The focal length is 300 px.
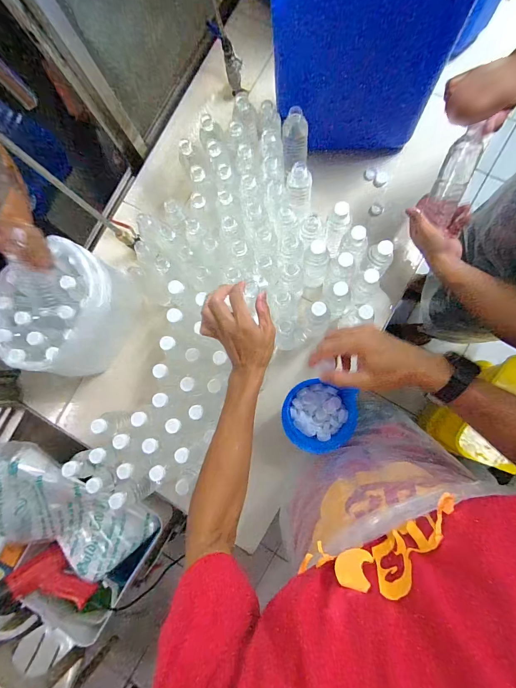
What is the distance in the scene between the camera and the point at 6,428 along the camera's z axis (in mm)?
841

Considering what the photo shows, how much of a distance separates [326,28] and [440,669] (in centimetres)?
82.8

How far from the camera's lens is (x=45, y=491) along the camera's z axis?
25.13 inches

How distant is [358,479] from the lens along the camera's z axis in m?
0.399

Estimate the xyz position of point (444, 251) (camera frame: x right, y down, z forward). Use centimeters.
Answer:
(34.9, -16.6, 57.3)

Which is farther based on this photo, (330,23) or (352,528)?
(330,23)

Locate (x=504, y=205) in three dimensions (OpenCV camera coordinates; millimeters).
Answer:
(449, -248, 564)

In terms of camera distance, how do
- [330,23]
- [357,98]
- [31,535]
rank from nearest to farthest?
[330,23]
[357,98]
[31,535]

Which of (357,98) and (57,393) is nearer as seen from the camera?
(357,98)

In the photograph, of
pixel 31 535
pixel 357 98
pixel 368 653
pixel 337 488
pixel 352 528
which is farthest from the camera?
pixel 31 535

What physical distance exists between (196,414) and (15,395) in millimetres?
563

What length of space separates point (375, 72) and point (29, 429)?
1204 mm

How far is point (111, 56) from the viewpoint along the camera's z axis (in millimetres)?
684

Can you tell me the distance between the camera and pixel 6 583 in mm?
750

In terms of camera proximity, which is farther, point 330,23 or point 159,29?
point 159,29

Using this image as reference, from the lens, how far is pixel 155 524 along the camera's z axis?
2.641ft

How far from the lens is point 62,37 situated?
1.950ft

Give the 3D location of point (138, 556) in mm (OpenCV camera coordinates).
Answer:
(-331, 594, 799)

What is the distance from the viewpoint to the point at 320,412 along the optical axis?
644mm

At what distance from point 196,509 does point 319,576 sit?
190 mm

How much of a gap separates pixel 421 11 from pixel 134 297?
0.759 m

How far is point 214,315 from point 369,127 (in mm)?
591

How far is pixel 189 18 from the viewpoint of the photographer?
2.587ft
